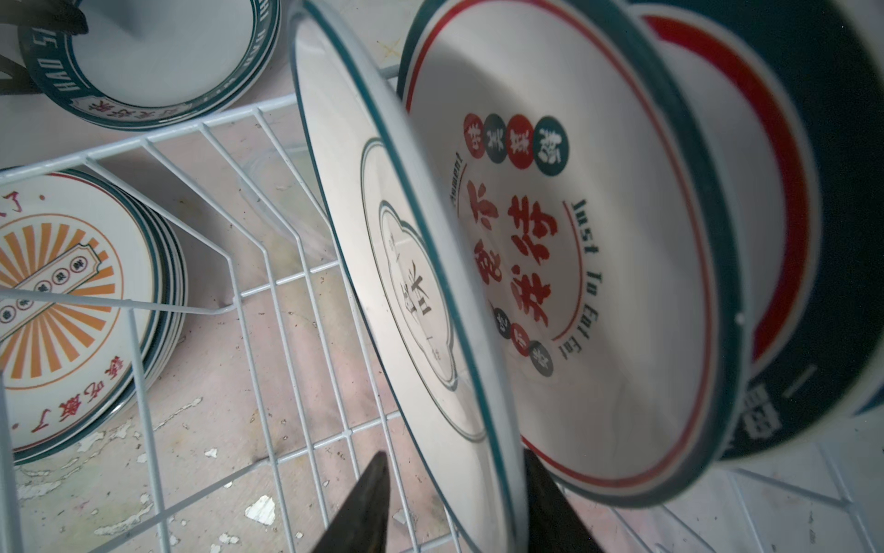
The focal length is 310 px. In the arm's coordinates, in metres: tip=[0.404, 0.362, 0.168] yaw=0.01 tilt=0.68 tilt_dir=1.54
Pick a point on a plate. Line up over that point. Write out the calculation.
Plate: pixel (554, 123)
Where the gripper would land: (438, 403)
Offset right in the picture ≈ 0.035 m
Offset up in the picture ≈ 0.102 m
Picture right, in the arm's axes = (cos(yaw), sin(yaw)) = (cos(0.01), sin(0.01)) = (1.000, 0.010)
Picture up, in the arm's axes = (-sin(yaw), cos(yaw)) = (-0.010, 1.000)
Move = offset right × picture right + offset up × picture up = 0.035 × (1.000, 0.010) + 0.102 × (-0.010, 1.000) = (0.034, 0.102) m
New position = tip + move = (0.404, 0.362) + (0.034, 0.102) = (0.438, 0.464) m
Length of the move = √(0.034² + 0.102²) = 0.108 m
Lined up to begin with (within 0.02 m)? 0.108 ≥ 0.02, so no
